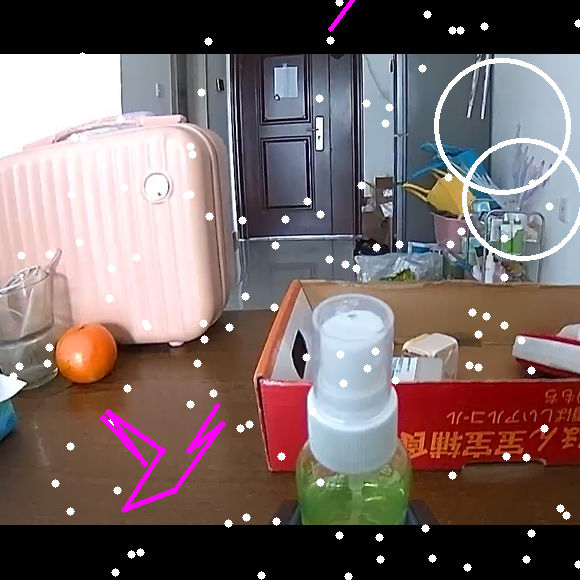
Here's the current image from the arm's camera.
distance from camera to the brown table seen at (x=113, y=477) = 14 inches
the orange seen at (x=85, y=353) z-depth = 19 inches
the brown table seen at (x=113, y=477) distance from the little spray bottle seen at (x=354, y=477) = 11 inches
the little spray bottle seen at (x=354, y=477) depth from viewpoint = 5 inches
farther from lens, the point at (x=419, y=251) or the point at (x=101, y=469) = The point at (x=419, y=251)
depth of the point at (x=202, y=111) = 158 inches
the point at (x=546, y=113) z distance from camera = 75 inches
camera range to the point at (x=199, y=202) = 20 inches
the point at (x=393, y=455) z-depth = 5 inches
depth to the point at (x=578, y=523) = 10 inches
